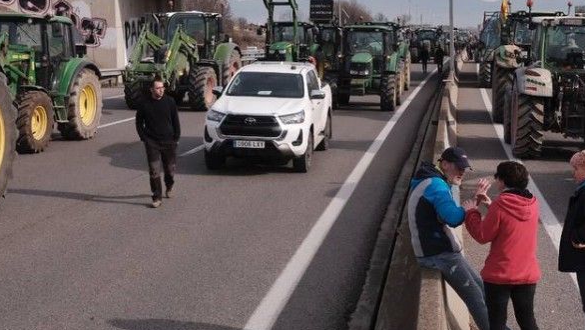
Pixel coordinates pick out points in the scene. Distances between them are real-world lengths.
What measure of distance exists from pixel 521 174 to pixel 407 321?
3.90ft

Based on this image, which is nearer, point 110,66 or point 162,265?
point 162,265

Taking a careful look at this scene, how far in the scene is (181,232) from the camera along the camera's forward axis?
32.9ft

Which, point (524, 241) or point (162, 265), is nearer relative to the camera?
point (524, 241)

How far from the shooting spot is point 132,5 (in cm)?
4344

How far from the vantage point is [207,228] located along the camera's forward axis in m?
10.2

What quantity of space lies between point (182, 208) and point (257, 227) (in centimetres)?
144

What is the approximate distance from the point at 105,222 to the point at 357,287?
3.76 m

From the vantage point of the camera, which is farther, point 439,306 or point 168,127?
point 168,127

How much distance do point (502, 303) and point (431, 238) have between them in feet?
2.29

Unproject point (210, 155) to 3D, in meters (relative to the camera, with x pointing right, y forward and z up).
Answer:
(-1.28, 14.34, 0.15)

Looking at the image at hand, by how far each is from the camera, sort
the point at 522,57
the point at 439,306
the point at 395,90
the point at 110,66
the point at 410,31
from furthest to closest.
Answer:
1. the point at 410,31
2. the point at 110,66
3. the point at 395,90
4. the point at 522,57
5. the point at 439,306

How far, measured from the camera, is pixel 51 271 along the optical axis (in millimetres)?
8364

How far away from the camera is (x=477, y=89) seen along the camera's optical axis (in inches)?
1375

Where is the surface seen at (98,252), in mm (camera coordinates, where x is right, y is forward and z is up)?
(-1880, 9089, -847)

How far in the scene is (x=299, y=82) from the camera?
15304mm

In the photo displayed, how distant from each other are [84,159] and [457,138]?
7607 millimetres

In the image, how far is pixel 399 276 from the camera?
259 inches

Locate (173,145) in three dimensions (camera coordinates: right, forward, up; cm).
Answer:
(-152, 1180, 25)

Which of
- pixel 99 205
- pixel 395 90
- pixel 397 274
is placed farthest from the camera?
pixel 395 90

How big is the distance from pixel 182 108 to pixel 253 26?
23680mm

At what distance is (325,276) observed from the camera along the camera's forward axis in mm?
8214

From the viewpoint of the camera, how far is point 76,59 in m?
18.8
